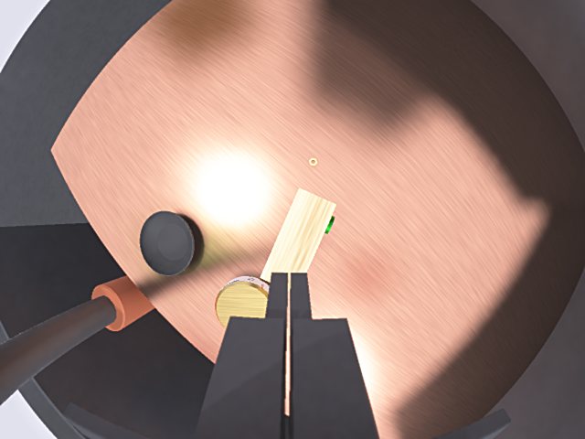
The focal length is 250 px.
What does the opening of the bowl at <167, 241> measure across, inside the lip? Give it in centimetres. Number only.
9
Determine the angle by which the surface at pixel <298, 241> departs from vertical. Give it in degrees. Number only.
90
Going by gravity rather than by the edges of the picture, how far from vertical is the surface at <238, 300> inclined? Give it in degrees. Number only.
90
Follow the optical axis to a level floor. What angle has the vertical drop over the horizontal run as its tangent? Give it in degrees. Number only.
88
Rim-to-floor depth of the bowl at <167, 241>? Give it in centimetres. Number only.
2
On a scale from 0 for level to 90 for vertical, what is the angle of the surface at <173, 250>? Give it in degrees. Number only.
0
